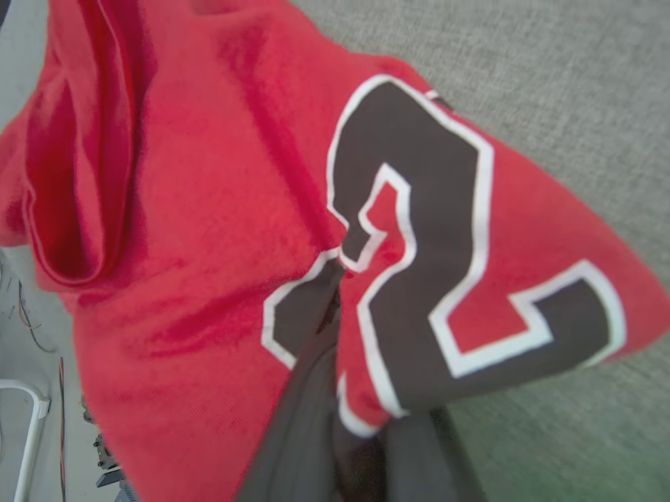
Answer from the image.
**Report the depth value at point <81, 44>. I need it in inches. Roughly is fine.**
5 inches.

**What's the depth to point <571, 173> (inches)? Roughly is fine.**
3 inches.

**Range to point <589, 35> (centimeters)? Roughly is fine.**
7 centimeters.

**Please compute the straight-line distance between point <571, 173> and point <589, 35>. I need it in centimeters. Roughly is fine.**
3 centimeters.

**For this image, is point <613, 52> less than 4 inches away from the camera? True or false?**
True.

